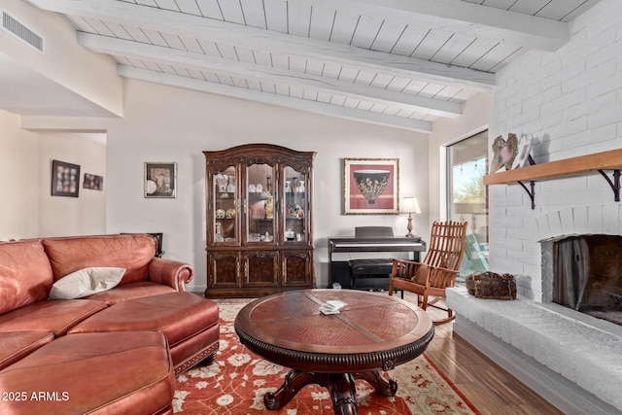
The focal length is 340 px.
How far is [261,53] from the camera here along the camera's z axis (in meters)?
3.43

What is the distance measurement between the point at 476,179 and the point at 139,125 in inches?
176

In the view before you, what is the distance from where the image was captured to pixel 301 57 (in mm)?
3174

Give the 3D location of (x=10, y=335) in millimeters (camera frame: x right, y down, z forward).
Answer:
(-1549, 661, 1763)

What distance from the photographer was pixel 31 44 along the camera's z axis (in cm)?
296

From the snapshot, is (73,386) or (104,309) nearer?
(73,386)

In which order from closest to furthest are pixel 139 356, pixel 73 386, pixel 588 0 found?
pixel 73 386, pixel 139 356, pixel 588 0

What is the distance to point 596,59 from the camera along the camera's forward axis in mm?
2061

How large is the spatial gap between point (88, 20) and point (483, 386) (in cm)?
453

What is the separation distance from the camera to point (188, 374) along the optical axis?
2.34 metres

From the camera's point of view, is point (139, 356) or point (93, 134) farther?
point (93, 134)

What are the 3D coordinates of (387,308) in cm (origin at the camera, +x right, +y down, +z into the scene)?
(48, 63, 215)

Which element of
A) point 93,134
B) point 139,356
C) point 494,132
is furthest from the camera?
point 93,134

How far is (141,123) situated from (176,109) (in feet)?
1.71

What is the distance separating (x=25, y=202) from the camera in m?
4.71

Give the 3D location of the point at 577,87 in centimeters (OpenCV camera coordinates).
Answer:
(171, -77, 219)

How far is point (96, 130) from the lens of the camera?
474 centimetres

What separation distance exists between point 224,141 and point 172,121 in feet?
2.54

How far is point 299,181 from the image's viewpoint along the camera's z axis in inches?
178

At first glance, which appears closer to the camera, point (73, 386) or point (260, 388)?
point (73, 386)

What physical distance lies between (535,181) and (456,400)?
1.68m

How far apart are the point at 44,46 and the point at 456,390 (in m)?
4.35

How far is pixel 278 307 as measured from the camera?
7.07 ft
